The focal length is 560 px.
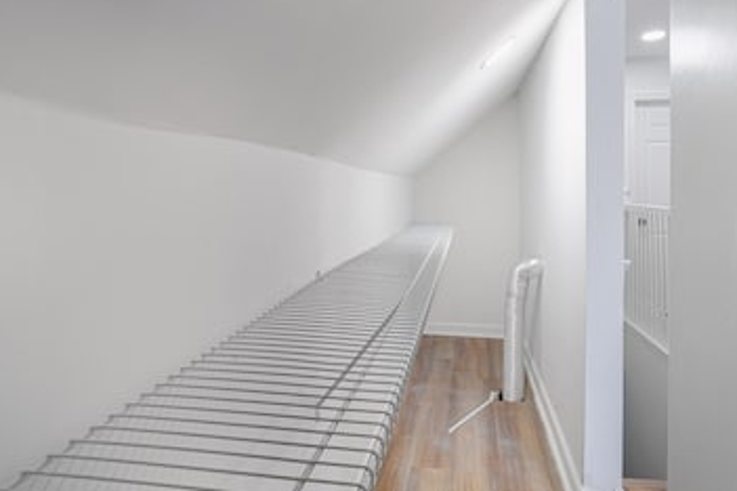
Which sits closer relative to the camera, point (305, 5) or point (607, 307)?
point (305, 5)

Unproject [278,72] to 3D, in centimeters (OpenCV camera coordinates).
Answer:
(-17, -34, 106)

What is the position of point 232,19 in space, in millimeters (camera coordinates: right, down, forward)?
(-197, -331, 791)

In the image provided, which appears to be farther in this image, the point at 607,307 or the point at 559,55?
the point at 559,55

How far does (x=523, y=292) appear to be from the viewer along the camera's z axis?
11.8ft

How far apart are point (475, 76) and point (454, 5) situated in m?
1.32

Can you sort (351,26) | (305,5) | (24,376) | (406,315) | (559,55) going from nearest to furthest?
(24,376) < (305,5) < (351,26) < (406,315) < (559,55)

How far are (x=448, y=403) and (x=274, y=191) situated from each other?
8.23 feet

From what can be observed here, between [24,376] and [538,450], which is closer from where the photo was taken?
[24,376]

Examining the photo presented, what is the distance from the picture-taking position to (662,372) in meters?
3.30

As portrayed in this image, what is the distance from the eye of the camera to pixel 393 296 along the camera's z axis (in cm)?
161

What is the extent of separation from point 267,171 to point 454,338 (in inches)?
156

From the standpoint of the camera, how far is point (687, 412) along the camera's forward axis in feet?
3.66

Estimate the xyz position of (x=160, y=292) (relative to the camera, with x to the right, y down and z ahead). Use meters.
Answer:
(-0.35, 0.07, 0.99)

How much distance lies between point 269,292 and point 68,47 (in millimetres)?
994

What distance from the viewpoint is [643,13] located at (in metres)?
3.25

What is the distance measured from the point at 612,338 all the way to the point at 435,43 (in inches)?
54.3

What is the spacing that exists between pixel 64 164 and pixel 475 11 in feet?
4.03

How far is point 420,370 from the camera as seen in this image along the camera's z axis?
435 cm

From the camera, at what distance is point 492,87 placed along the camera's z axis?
350cm

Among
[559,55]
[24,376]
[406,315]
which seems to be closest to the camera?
[24,376]

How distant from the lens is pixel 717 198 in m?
0.94

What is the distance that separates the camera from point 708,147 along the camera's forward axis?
0.97 m
